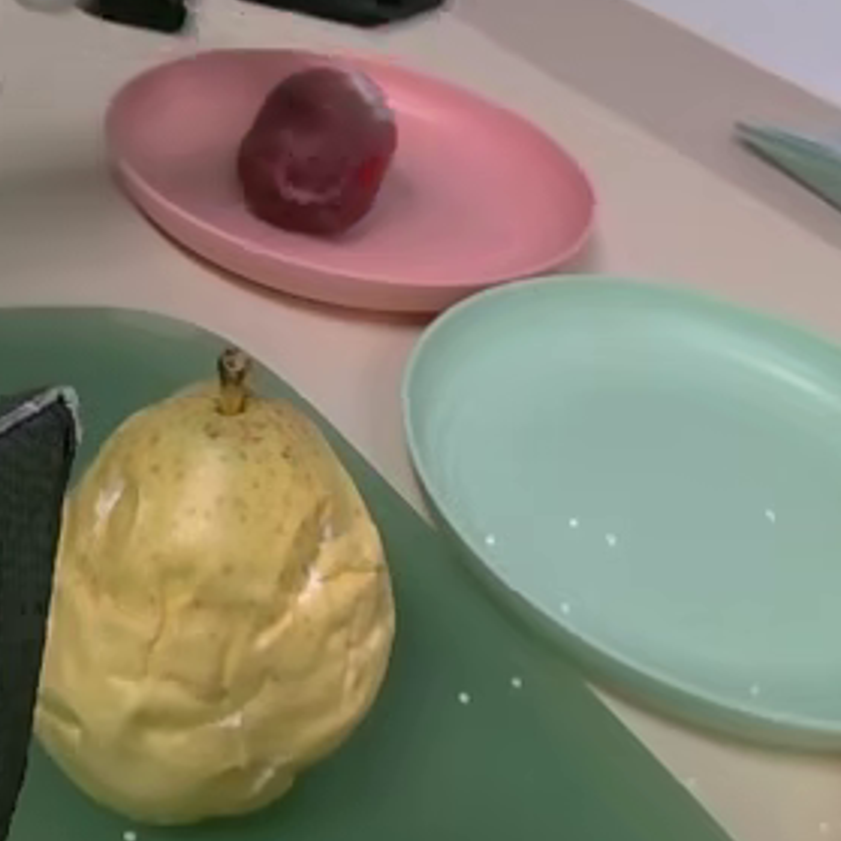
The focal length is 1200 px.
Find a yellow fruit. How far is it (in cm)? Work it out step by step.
Location: (224, 607)
Endpoints: (57, 758), (344, 470)
Apparent span = sqrt((344 - 57)^2 + (758 - 470)^2) = 407 px
Physical span: about 7.0 cm
Depth = focal length * physical span / apparent span = 1200 * 7.0 / 407 = 20.6 cm
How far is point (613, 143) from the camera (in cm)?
59.3
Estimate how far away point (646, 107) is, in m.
0.647
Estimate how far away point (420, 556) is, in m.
0.310
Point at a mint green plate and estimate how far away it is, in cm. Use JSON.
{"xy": [685, 483], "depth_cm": 36.0}
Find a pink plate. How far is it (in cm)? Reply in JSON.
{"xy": [486, 206], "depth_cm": 48.7}
